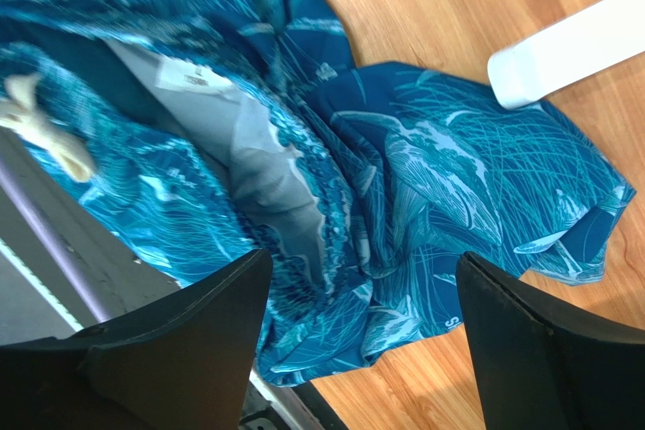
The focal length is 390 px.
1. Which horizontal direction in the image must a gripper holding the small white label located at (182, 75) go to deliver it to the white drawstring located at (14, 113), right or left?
left
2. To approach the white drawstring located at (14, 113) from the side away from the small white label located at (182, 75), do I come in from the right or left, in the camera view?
left
